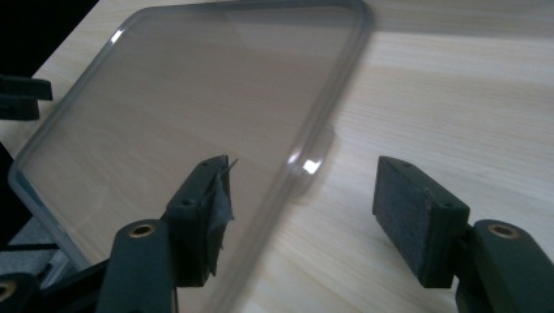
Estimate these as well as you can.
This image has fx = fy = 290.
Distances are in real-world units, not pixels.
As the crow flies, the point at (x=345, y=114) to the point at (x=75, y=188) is 8.9 inches.
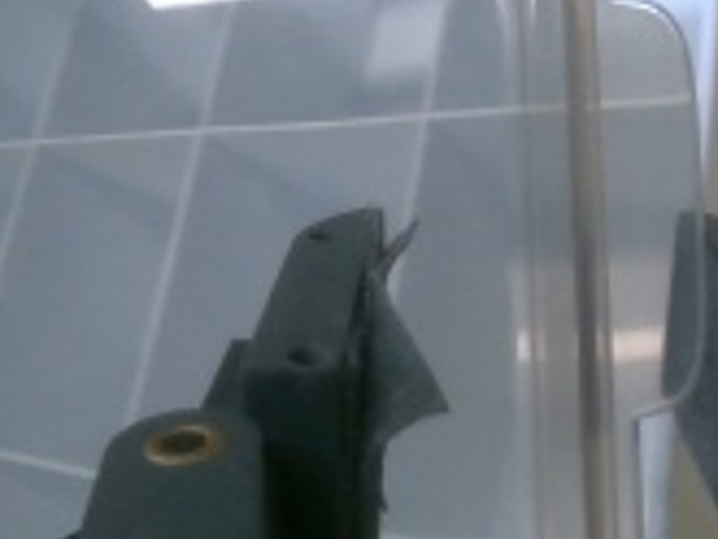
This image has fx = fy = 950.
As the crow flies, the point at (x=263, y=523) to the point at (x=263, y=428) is 0.5 inches.
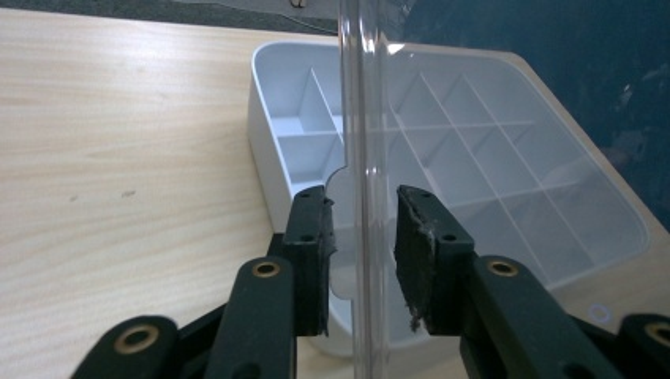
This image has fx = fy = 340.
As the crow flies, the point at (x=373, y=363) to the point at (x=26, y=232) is 9.4 inches.
